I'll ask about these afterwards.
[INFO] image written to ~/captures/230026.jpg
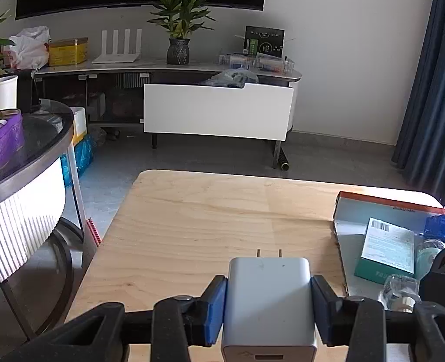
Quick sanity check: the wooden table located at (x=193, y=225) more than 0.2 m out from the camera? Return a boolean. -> true
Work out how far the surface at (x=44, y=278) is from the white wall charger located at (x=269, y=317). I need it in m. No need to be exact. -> about 0.88 m
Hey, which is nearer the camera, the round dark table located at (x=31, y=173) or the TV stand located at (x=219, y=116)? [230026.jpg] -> the round dark table
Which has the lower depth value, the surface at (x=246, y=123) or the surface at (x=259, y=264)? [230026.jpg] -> the surface at (x=259, y=264)
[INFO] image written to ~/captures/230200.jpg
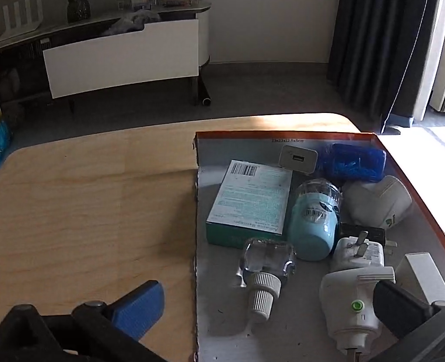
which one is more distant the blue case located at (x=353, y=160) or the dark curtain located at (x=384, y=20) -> the dark curtain
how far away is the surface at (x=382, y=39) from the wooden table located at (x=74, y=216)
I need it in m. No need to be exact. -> about 1.29 m
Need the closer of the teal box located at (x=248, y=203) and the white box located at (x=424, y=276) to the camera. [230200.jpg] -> the white box
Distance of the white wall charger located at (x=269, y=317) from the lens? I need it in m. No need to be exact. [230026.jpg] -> about 0.12 m
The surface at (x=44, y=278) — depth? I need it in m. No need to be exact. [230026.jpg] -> about 0.79 m
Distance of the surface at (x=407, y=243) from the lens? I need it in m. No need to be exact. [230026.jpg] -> about 0.37 m
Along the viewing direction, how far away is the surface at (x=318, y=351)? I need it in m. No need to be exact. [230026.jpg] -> about 0.27 m
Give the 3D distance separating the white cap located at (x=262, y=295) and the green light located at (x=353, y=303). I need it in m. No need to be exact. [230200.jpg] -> about 0.07 m
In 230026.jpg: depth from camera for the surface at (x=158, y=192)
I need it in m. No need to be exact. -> about 0.52 m
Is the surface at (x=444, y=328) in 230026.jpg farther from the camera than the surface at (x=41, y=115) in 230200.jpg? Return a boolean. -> false
